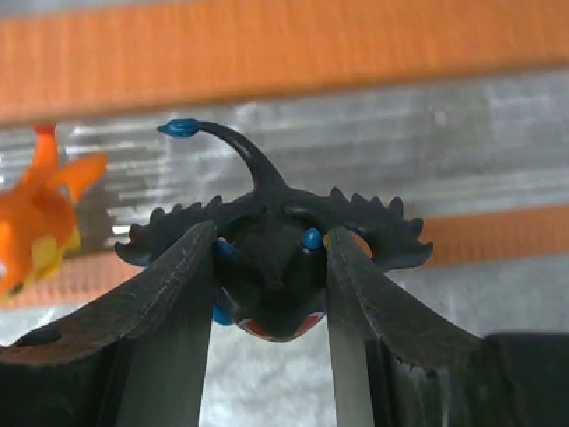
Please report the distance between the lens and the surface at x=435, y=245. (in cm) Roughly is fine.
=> 23cm.
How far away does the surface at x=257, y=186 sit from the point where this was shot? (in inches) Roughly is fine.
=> 7in.
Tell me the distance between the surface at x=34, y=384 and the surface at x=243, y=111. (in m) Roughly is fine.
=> 0.22m.
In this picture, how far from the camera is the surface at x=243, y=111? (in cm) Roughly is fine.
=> 26cm.
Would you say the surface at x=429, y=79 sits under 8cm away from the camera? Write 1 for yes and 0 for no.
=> 0
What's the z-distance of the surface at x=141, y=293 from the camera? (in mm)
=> 98mm.
